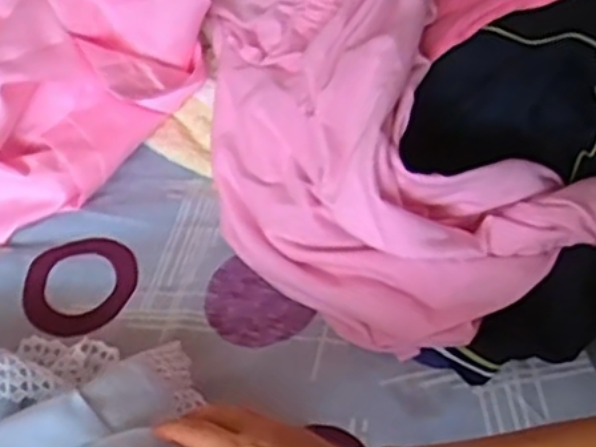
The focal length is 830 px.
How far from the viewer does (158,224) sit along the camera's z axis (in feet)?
2.318

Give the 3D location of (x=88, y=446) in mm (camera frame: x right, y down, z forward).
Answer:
(-130, 138, 502)

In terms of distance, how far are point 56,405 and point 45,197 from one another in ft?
0.761

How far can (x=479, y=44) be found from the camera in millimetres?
632

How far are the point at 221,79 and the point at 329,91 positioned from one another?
156 mm

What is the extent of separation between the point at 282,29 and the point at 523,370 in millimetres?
334

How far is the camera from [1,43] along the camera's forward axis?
0.678 meters

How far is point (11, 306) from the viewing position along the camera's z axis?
66.3 cm

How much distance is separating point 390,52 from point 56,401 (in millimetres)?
325

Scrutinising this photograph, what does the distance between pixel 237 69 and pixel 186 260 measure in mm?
163

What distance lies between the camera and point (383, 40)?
1.930ft

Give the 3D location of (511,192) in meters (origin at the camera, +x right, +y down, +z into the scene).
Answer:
(0.157, -0.022, 0.612)

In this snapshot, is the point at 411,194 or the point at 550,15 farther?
the point at 550,15

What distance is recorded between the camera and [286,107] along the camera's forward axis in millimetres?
661

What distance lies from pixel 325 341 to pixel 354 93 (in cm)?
19.3

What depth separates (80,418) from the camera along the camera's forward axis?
516 millimetres

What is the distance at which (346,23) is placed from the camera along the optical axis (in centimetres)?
62.5

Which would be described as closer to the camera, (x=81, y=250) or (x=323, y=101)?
(x=323, y=101)

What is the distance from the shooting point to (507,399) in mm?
610

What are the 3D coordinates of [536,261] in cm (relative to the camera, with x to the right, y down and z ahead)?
(17.7, 2.9, 61.5)
